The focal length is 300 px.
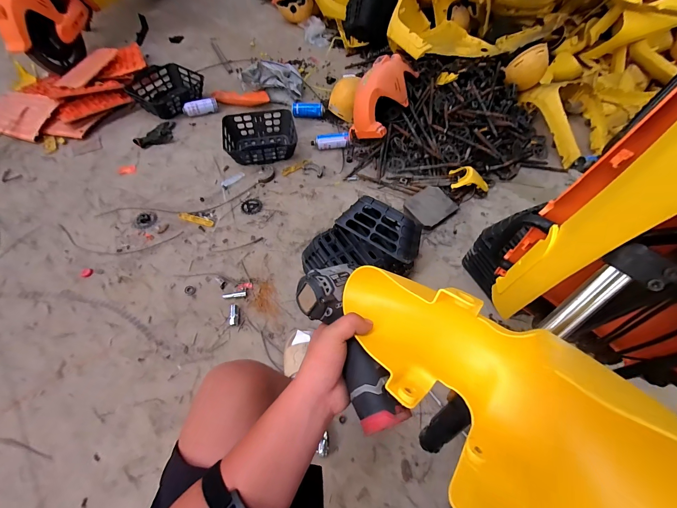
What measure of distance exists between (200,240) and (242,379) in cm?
87.8

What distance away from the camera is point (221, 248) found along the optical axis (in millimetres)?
1134

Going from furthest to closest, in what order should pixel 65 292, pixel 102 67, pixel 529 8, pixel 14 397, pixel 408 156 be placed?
pixel 529 8
pixel 102 67
pixel 408 156
pixel 65 292
pixel 14 397

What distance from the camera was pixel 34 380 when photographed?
34.09 inches

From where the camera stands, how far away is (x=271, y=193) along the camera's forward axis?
1303 millimetres

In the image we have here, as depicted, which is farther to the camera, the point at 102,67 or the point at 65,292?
the point at 102,67

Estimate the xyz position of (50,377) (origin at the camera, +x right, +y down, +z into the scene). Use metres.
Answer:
(-0.837, 0.358, 0.861)

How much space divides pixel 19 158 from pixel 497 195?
7.337 ft

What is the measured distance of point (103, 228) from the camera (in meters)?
1.144

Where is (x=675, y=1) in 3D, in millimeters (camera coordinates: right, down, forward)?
(1752, -1314, 1541)

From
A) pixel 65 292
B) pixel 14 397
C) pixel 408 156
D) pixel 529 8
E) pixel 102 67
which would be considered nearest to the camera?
pixel 14 397

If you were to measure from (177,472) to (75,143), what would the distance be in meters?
1.669

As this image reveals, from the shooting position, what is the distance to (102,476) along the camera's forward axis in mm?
771

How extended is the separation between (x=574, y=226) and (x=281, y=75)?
1.744 meters

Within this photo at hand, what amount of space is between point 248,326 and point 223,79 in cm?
157.9

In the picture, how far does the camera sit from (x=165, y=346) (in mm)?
930

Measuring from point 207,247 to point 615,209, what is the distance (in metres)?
1.138

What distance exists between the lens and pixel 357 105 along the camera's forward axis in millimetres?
1425

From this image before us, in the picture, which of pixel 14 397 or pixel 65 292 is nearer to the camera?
pixel 14 397

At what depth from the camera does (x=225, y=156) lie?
142.0cm

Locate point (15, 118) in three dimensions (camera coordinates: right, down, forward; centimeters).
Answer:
(-155.6, -65.3, 142.6)

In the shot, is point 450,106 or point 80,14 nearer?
point 450,106

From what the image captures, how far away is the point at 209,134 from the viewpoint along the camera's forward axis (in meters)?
1.477
